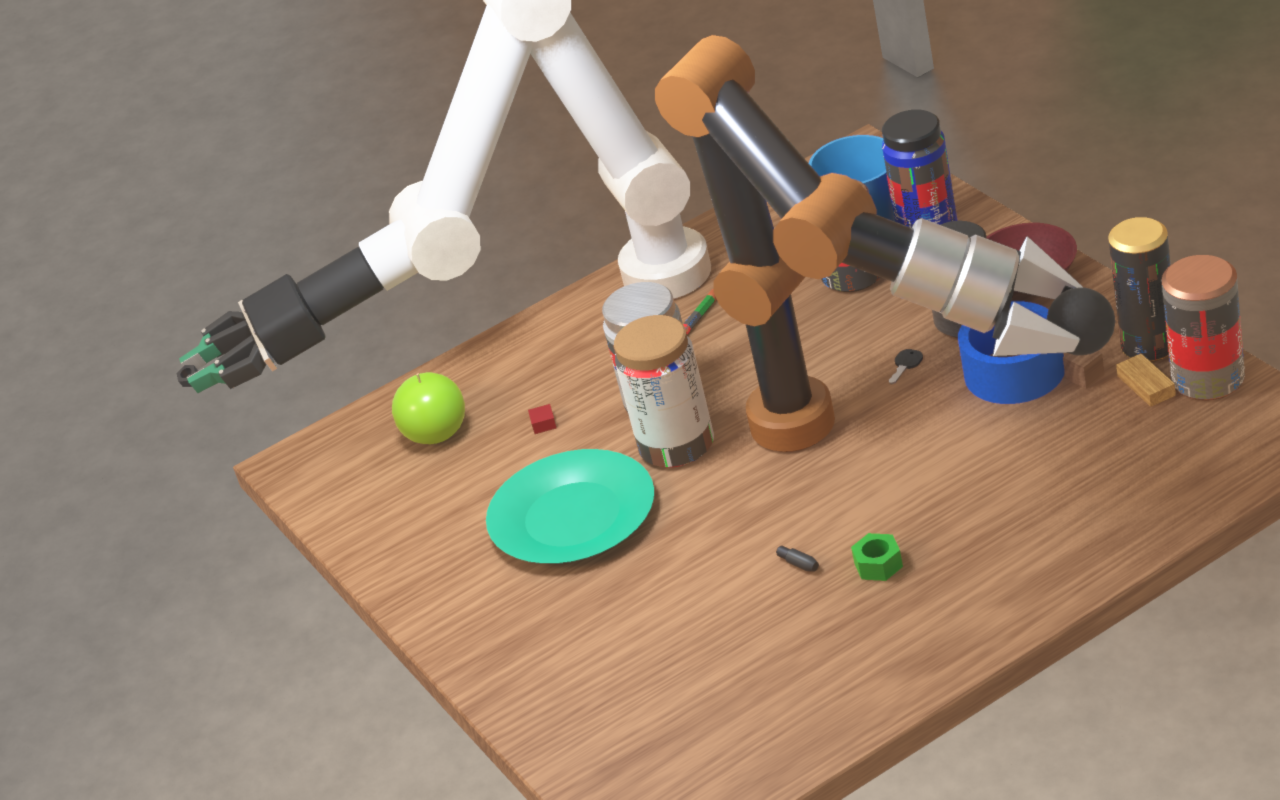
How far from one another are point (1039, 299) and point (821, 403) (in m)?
0.27

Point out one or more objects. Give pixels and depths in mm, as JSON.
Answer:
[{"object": "block", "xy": [1084, 368], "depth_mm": 2439}, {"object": "jar", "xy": [918, 168], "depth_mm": 2596}]

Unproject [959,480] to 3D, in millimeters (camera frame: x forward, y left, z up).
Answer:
(2387, -289, -73)

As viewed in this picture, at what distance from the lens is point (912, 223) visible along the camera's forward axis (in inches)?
103.95

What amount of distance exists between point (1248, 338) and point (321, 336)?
70.68 inches

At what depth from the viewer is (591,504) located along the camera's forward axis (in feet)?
8.07

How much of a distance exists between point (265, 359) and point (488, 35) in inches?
14.96

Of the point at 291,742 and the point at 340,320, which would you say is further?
the point at 340,320

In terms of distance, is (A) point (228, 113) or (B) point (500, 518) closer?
(B) point (500, 518)

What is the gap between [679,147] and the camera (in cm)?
462.9

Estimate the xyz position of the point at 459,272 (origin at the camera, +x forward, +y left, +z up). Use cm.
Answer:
(257.4, 17.6, 12.4)

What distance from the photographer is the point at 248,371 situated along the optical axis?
8.395 ft

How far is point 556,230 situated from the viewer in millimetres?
4501

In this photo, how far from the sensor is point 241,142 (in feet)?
16.25

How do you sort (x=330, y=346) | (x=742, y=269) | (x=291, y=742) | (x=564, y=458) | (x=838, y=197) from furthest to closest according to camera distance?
1. (x=330, y=346)
2. (x=291, y=742)
3. (x=564, y=458)
4. (x=742, y=269)
5. (x=838, y=197)

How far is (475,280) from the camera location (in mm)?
4432

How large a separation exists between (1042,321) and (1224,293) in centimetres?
25.2

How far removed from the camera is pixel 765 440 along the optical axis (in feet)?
8.09
